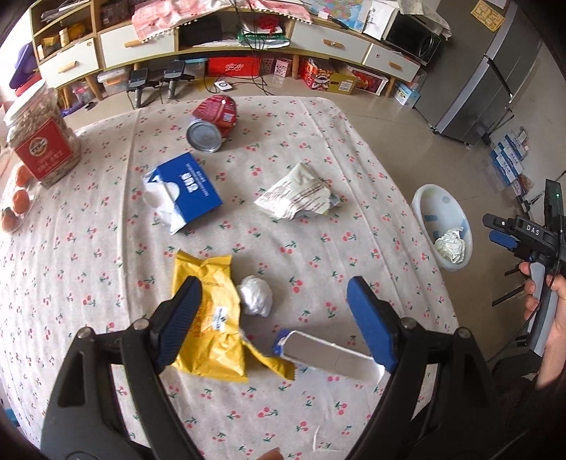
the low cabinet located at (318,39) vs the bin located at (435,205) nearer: The bin.
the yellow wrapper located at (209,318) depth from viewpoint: 17.9 cm.
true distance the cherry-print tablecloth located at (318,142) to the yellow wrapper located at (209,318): 29.2 cm.
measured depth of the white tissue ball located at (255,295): 18.9 cm.
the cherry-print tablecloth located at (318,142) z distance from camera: 32.6 cm.
